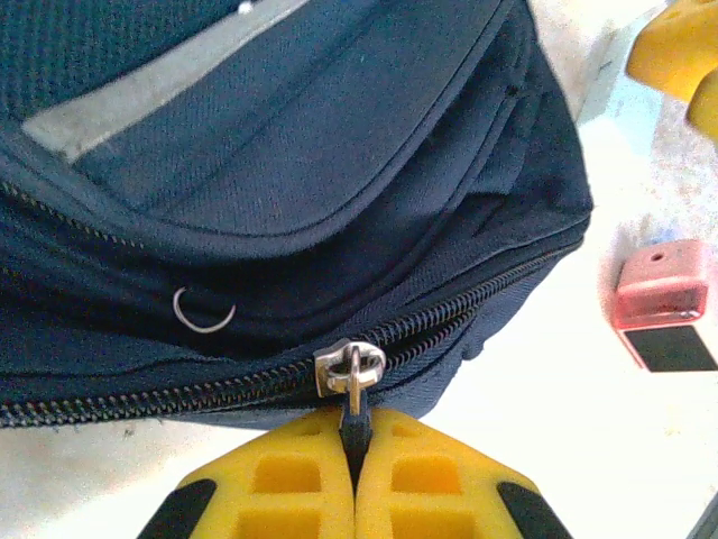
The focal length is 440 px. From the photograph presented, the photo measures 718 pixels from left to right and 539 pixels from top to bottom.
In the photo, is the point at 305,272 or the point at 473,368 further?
the point at 473,368

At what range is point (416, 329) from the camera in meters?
0.095

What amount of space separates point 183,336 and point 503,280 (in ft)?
0.258

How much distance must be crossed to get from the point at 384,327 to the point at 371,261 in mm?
29

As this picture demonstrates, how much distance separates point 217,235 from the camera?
90 millimetres

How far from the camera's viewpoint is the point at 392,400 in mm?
102

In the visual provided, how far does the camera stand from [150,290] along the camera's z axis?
3.71 inches

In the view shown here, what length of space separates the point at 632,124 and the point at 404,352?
36.6 centimetres

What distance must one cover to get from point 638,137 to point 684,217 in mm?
151

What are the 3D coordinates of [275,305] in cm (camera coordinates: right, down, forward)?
(-1.8, 0.8, 10.4)

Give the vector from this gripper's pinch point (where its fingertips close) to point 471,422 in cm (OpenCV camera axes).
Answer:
(5.8, 3.9, 12.2)

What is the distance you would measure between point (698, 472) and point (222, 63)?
0.437 meters

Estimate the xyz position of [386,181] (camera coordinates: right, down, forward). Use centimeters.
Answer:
(0.9, -2.4, 11.6)

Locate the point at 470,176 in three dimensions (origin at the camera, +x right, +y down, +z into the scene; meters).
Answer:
(0.039, -0.031, 0.143)

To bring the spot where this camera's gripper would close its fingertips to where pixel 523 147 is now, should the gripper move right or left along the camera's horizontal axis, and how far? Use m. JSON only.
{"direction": "right", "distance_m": 0.065}

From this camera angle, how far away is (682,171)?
18.66 inches

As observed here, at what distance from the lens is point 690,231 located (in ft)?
1.466

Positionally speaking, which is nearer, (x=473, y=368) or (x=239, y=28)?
(x=239, y=28)

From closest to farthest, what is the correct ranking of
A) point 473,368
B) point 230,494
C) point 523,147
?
point 230,494 → point 523,147 → point 473,368

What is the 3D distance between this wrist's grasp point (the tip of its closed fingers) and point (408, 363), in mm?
19

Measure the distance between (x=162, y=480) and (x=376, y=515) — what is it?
0.107 m

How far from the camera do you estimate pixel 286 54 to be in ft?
0.347

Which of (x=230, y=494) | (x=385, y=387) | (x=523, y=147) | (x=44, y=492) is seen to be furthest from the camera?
(x=523, y=147)

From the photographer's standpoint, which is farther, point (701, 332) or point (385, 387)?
point (701, 332)

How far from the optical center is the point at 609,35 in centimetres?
43.5

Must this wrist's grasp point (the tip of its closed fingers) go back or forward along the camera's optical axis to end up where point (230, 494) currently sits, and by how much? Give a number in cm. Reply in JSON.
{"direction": "back", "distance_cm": 3.3}

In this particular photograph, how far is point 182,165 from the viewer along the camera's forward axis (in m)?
0.089
